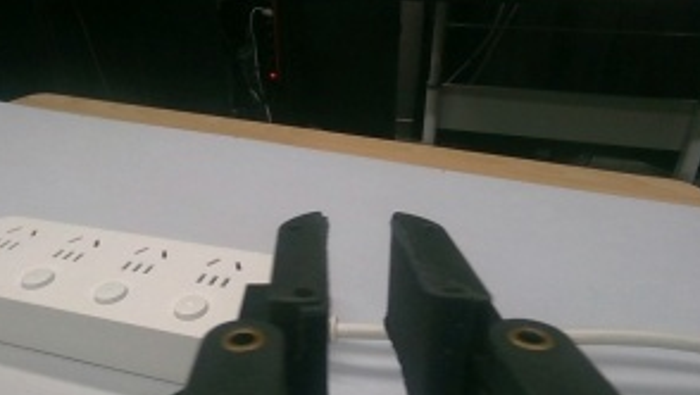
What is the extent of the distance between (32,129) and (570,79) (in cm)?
187.5

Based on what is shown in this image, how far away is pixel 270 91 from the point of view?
6.998ft

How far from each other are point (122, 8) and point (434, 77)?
1.083 m

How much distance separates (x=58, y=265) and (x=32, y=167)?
23.1cm

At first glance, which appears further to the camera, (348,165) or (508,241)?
(348,165)

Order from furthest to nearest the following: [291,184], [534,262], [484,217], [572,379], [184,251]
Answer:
[291,184], [484,217], [534,262], [184,251], [572,379]

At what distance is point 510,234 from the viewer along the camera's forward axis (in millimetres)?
350

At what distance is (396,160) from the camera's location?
0.498 metres

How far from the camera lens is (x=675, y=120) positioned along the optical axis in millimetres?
1590

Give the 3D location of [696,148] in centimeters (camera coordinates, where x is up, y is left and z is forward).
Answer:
(13.6, -97.7, 156.8)

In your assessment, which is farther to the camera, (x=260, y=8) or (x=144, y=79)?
(x=260, y=8)

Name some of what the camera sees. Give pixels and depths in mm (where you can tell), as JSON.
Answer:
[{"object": "cable", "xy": [655, 341]}, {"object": "power strip", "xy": [84, 284], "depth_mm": 238}]

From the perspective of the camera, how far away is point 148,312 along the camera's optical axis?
0.722 feet

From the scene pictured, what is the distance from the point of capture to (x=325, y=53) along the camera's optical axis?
82.19 inches

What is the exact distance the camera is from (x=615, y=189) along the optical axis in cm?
44.8

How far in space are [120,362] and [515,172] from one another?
370 mm

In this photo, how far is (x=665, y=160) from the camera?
189.0 centimetres

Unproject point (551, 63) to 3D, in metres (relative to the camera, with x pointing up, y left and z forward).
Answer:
(0.486, -0.723, 1.976)
